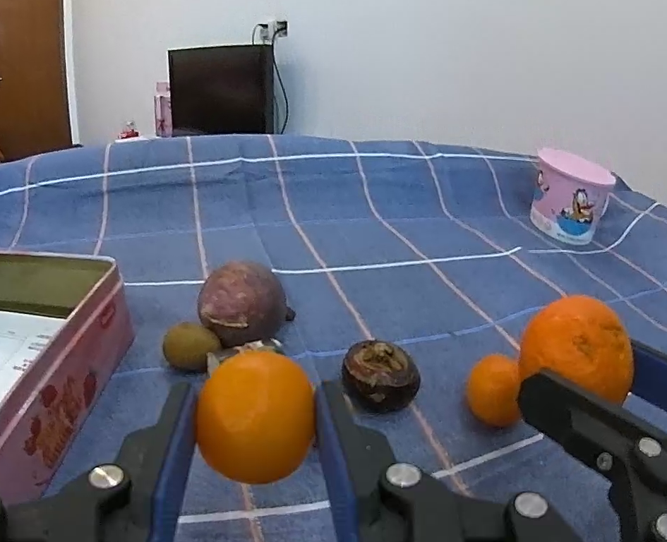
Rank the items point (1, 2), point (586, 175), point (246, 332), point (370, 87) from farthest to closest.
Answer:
point (1, 2)
point (370, 87)
point (586, 175)
point (246, 332)

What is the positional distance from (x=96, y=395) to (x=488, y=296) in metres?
0.265

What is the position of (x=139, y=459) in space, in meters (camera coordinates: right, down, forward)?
(-0.039, 0.040, 0.077)

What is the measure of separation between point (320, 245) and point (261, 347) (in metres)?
0.183

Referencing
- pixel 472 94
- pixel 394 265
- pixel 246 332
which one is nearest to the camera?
pixel 246 332

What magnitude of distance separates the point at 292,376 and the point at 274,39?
179.6 cm

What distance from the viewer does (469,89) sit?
3.903 feet

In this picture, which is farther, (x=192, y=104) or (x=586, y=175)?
(x=192, y=104)

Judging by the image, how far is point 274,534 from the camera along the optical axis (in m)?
0.135

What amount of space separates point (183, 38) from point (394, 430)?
7.982ft

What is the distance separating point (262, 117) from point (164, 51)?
1.166m

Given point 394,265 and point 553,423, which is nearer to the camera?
point 553,423

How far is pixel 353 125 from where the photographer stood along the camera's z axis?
59.99 inches

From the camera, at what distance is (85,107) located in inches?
130.88

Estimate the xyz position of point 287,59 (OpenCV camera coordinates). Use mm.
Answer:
(-159, -870, 1622)

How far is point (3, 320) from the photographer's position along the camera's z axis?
218mm

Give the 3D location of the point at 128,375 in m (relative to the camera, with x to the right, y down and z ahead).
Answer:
(-0.104, 0.054, 0.199)

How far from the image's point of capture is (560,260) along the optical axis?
388 mm

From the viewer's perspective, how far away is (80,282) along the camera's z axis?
0.217 meters

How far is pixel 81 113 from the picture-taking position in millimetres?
3418

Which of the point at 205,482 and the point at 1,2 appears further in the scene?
the point at 1,2

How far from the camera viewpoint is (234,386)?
10.9 centimetres

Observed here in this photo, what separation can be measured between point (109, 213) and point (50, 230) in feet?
0.198
